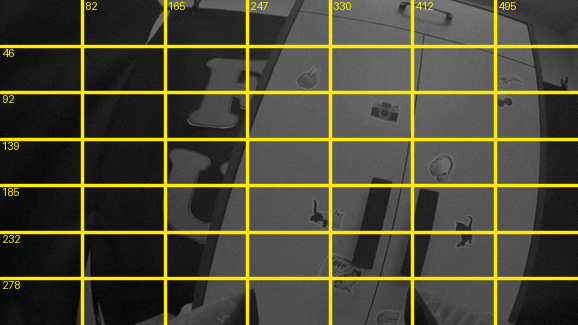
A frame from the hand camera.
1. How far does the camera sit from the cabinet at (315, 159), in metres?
0.448
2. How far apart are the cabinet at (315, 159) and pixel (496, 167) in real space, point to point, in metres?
0.298
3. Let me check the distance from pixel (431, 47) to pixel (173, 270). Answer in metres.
1.014
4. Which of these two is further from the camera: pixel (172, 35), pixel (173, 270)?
pixel (172, 35)
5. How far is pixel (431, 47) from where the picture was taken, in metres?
0.477
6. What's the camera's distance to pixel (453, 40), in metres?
0.478
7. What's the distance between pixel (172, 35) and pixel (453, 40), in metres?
1.030
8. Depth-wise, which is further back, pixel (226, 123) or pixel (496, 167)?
pixel (226, 123)
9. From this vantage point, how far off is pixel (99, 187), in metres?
0.844
